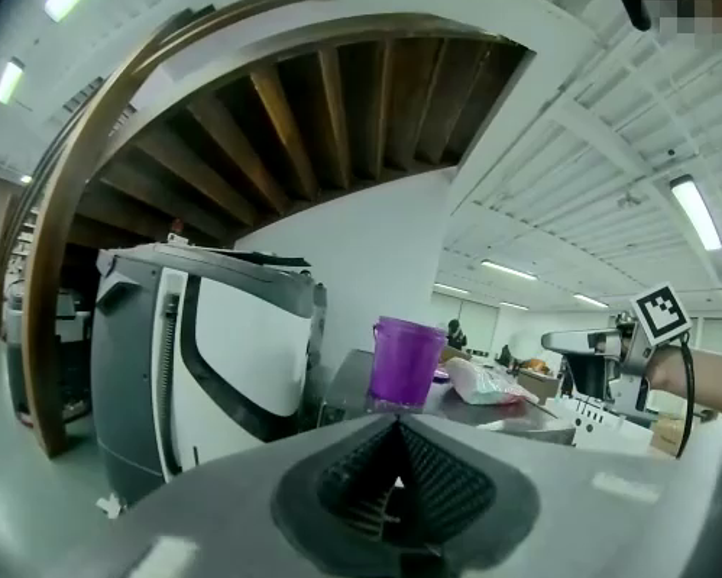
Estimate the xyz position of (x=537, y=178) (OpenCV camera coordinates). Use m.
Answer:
(1.653, -1.115, 1.598)

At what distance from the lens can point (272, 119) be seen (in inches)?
35.16

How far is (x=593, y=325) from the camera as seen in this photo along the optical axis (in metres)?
3.58

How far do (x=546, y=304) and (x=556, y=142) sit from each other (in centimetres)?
455.2

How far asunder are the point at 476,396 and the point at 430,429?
0.46 meters

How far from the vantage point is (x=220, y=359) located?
471 millimetres

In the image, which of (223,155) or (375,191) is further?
(375,191)

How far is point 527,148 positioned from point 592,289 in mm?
4179

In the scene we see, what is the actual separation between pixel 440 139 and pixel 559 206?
1640mm

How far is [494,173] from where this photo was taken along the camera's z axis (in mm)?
1796

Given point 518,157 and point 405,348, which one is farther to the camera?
point 518,157

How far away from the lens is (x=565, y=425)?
32.7 centimetres

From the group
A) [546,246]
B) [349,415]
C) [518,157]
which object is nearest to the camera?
[349,415]

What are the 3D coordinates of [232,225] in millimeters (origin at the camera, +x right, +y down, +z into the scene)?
(-1091, -542, 1735)

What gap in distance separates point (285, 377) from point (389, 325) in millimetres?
320

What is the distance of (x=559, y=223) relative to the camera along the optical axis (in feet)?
6.75

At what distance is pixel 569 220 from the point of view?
1.92m

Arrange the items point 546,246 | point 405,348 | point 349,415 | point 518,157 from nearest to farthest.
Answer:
point 349,415, point 405,348, point 518,157, point 546,246

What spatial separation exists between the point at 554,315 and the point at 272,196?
650.8cm

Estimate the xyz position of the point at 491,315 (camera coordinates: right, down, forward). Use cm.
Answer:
(324.4, 62.6, 484.0)

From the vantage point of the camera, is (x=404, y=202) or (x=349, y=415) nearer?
(x=349, y=415)

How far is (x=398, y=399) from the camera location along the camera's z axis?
1.341 ft

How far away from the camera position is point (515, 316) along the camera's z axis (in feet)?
15.42
